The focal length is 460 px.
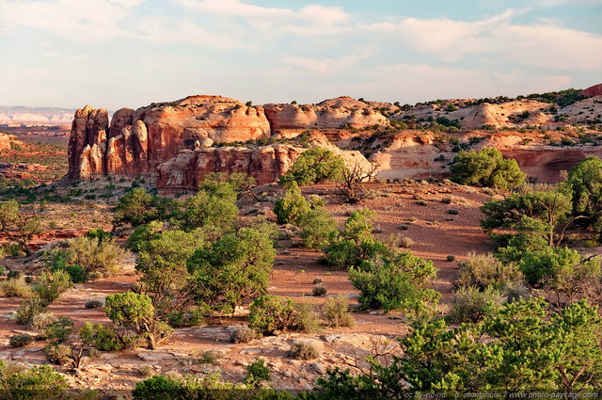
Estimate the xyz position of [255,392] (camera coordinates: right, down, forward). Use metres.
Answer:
(-0.80, 3.37, 8.05)

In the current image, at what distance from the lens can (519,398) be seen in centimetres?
631

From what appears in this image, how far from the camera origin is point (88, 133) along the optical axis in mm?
72000

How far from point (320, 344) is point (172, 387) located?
3980 mm

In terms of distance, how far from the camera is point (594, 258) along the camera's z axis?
14.6 meters

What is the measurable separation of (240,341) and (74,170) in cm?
6856

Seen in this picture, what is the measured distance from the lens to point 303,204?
95.3 ft

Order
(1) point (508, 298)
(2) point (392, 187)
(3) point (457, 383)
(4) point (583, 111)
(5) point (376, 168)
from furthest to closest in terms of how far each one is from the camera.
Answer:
1. (4) point (583, 111)
2. (5) point (376, 168)
3. (2) point (392, 187)
4. (1) point (508, 298)
5. (3) point (457, 383)

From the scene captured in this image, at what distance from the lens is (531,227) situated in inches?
803

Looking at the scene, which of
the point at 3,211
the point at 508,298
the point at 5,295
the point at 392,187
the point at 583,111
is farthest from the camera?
the point at 583,111

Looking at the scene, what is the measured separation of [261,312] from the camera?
458 inches

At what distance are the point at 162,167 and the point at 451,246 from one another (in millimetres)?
42494

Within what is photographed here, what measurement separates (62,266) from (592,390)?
65.5 feet

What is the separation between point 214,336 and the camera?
11820 mm

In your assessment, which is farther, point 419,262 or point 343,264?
point 343,264

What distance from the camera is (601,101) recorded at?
7050 centimetres

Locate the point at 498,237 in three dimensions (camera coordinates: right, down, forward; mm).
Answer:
(10120, 1932, 23531)

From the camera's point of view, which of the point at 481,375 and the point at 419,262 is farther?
the point at 419,262

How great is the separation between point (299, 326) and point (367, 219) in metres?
16.0

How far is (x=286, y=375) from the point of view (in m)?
9.24

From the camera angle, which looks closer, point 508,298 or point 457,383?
point 457,383

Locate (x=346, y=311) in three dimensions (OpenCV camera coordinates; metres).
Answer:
(1.30, 3.16, 13.05)

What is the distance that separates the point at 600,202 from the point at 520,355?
74.1ft
